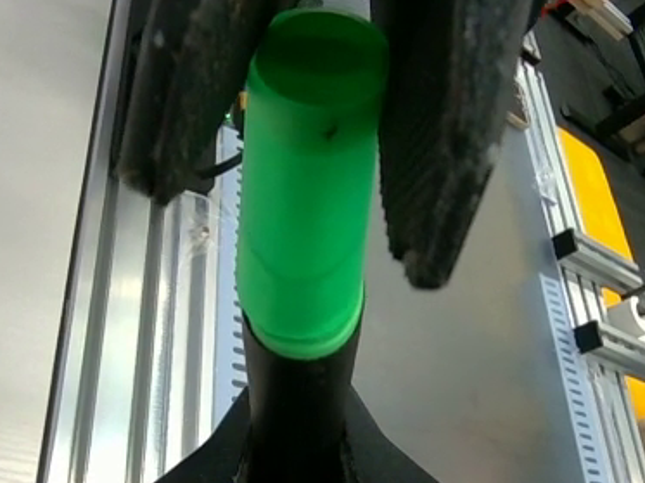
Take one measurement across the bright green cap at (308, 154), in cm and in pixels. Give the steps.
Actual span ≈ 4.1 cm
Edge pixels: (287, 356), (324, 11)
Span in the image = √((324 − 287)² + (356 − 11)²) = 347 px
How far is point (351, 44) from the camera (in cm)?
6.4
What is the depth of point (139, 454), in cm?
35.5
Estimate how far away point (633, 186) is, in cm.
342.8
